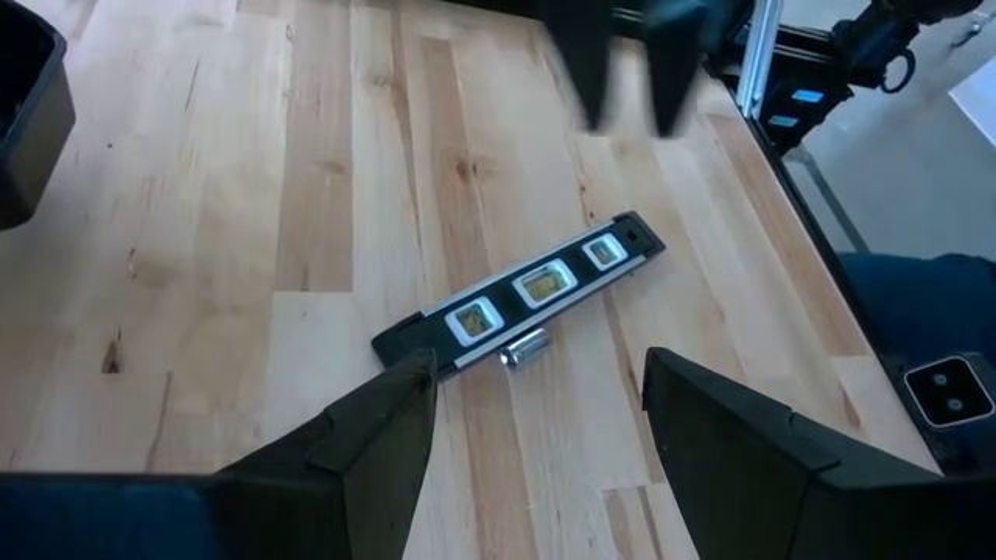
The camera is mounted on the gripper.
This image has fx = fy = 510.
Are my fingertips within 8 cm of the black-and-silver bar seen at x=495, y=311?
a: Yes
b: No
b: No
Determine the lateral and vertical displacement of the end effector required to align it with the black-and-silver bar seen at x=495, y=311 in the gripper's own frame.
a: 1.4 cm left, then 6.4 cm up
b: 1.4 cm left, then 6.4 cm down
b: 1.4 cm left, then 6.4 cm down
